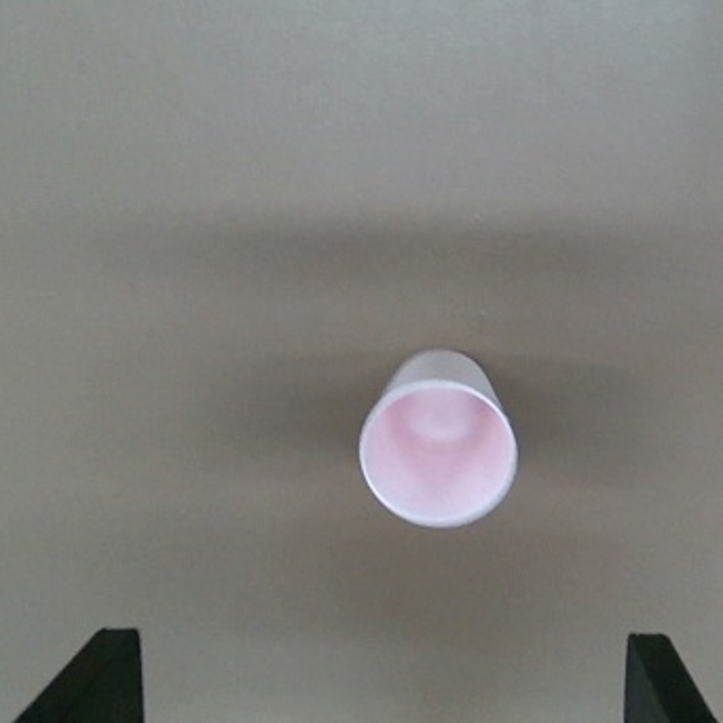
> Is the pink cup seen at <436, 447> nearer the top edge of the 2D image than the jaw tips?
Yes.
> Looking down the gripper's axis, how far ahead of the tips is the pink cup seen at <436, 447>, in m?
0.308 meters.
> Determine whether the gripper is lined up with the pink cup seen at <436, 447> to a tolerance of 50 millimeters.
Yes.
